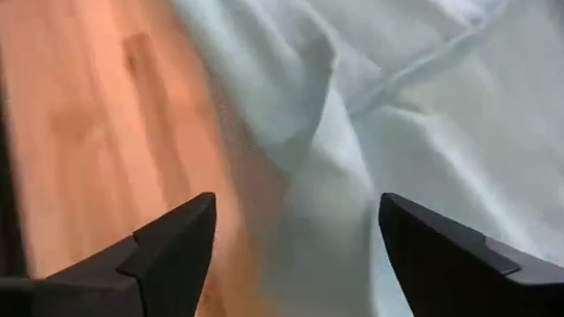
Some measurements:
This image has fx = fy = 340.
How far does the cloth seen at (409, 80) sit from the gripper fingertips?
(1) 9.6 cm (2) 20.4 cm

(1)

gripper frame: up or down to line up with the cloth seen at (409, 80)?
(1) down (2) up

(2)

